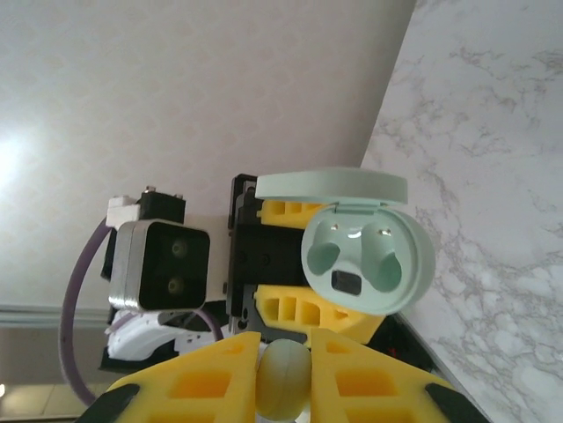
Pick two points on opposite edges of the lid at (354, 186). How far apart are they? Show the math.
Real size ~ 5.1 cm
Edges: (257, 183), (407, 188)
Size in the image = sqrt((407 - 257)**2 + (188 - 183)**2) = 150 px
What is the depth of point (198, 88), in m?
0.62
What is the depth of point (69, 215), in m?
0.65
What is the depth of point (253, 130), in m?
0.68
